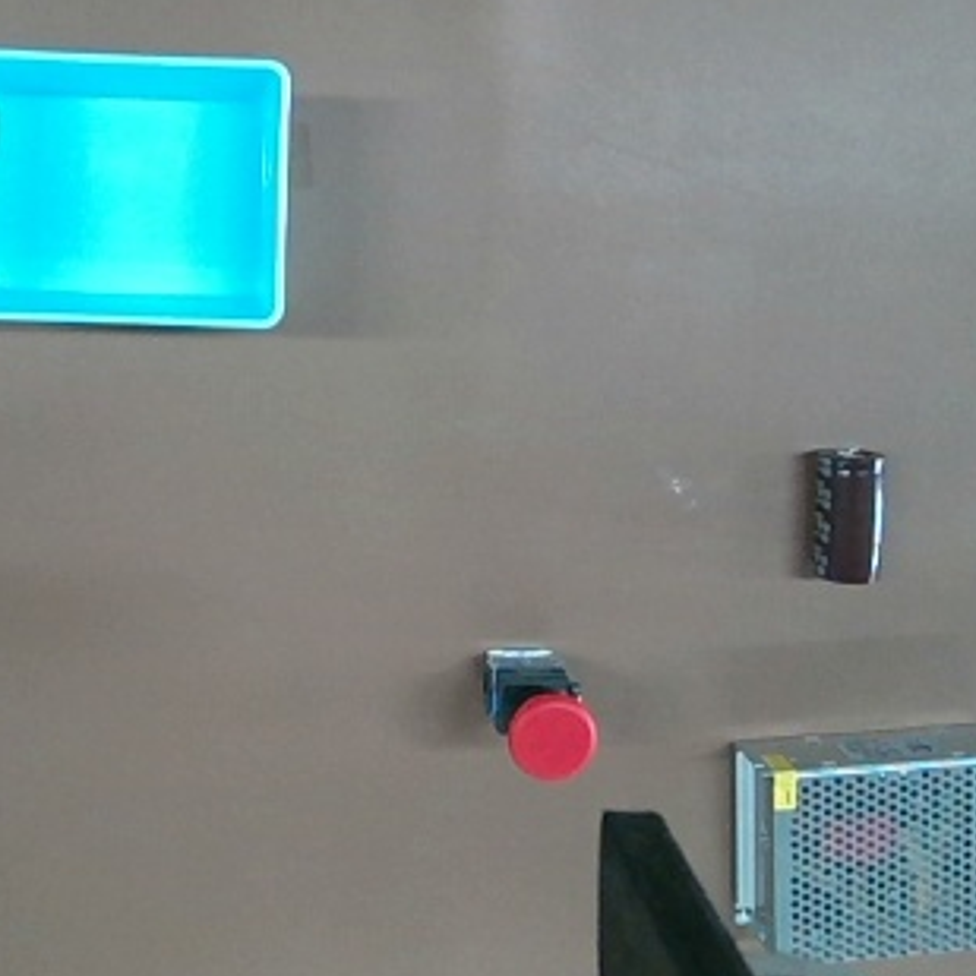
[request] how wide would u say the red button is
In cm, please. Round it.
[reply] About 4 cm.
